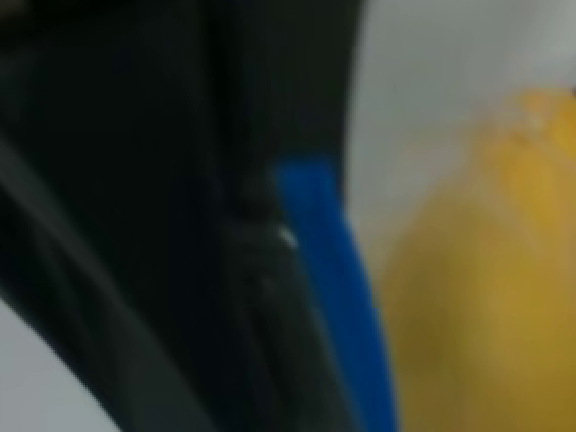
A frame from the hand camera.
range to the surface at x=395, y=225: 26.3 cm
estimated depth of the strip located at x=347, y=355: 12.9 cm
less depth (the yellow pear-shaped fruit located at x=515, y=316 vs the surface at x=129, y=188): the surface at x=129, y=188
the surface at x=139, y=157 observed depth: 11.9 cm
